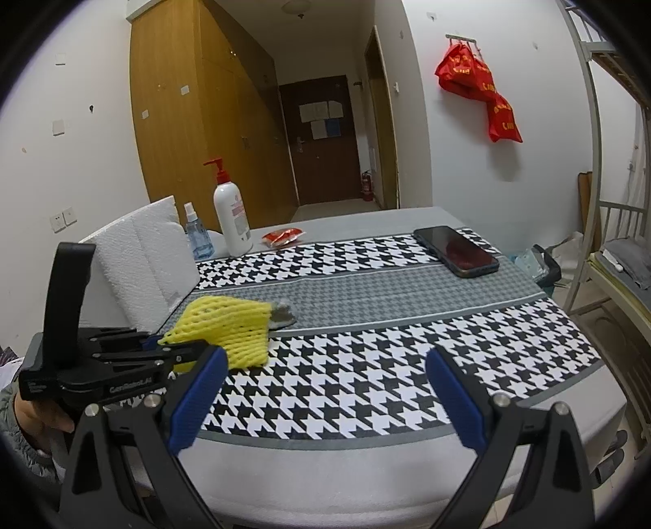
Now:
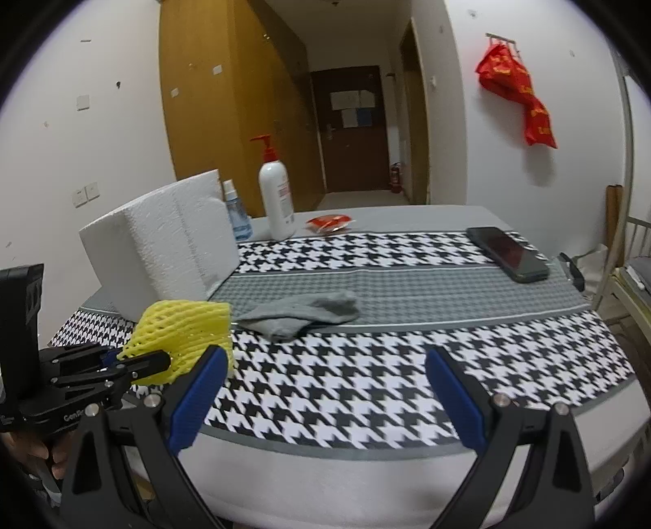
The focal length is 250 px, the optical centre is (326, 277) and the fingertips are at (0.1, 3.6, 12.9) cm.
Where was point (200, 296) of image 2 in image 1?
[162, 312]
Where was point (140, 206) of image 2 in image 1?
[104, 234]
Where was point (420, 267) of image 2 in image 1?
[361, 272]
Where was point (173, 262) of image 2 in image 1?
[136, 282]
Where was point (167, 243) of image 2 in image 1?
[129, 265]
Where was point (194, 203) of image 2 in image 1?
[151, 228]
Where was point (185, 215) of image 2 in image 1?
[144, 240]
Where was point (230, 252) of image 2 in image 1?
[190, 270]
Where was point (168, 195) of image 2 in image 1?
[128, 223]
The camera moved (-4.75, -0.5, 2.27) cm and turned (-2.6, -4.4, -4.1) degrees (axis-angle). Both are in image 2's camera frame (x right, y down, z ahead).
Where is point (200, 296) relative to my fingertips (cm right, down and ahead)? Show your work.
Same point in image 1: (162, 312)
Lens distortion: too large to triangulate
Depth ≈ 28.1 cm
Right of the camera ≈ -15.6 cm
Down from the camera ≈ 2.4 cm
From the fingertips = (right, down, depth) - fingertips = (-15.6, 2.4, 28.1) - (0.1, 3.6, 12.9) = (-15.7, -1.2, 15.2) cm
Would the fingertips close on that exact spot? no
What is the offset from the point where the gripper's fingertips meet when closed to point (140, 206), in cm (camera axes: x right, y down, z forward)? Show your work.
Same point in image 1: (104, 234)
Lens distortion: too large to triangulate
Depth ≈ 18.5 cm
Right of the camera ≈ -18.0 cm
Down from the camera ≈ -6.8 cm
From the fingertips = (right, down, depth) - fingertips = (-18.0, -6.8, 18.5) - (0.1, 3.6, 12.9) = (-18.1, -10.4, 5.6) cm
Would the fingertips close on that exact spot? no
